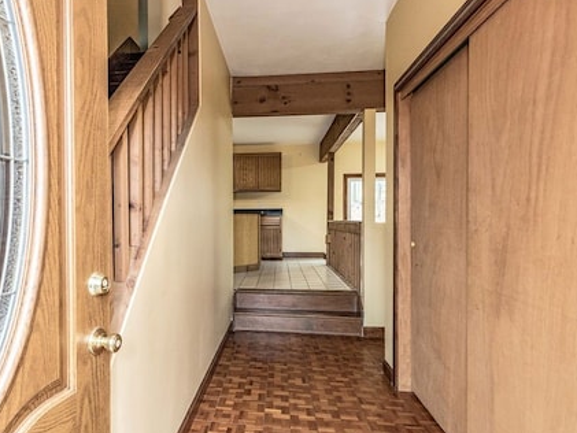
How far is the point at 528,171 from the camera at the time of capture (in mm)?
1393

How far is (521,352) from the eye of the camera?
1.42 meters

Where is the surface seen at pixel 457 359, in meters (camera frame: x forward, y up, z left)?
(1.98, -0.67, -0.77)

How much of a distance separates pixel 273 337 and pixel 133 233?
8.43ft

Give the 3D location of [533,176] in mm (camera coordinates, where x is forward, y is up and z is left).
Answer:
(1366, 122, -743)

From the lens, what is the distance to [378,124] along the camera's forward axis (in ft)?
18.9

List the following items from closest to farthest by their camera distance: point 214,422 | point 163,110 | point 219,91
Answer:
point 163,110, point 214,422, point 219,91

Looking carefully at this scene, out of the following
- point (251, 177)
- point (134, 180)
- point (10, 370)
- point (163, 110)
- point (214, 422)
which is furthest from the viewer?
point (251, 177)

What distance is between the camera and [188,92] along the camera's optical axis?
7.55ft

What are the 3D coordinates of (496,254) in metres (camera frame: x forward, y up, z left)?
(1.58, -0.14, -0.74)

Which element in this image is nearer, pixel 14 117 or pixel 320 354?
pixel 14 117

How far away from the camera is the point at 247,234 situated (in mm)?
5710

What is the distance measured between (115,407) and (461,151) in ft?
5.73

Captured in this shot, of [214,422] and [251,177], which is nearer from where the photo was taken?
[214,422]

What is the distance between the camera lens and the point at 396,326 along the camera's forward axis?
8.61 ft

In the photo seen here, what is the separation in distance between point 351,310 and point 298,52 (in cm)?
244

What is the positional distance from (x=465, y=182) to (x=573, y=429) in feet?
3.37

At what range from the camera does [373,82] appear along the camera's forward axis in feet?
13.0

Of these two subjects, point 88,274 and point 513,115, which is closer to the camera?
point 88,274

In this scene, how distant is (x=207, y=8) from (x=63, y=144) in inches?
88.3

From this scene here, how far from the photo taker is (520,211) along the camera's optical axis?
1.43 metres

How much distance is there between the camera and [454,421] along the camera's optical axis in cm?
206

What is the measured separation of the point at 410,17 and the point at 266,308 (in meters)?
2.78
